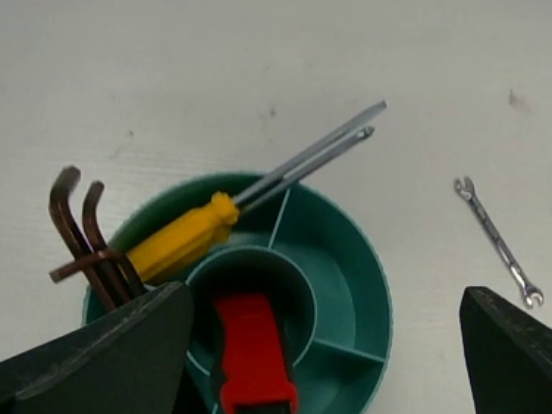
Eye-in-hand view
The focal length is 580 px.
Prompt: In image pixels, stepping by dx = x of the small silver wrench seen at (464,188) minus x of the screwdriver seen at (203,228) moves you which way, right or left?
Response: Right.

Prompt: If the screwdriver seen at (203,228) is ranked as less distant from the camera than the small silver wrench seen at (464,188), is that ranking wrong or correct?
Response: Correct.

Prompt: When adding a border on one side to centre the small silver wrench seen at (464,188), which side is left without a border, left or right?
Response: Left.

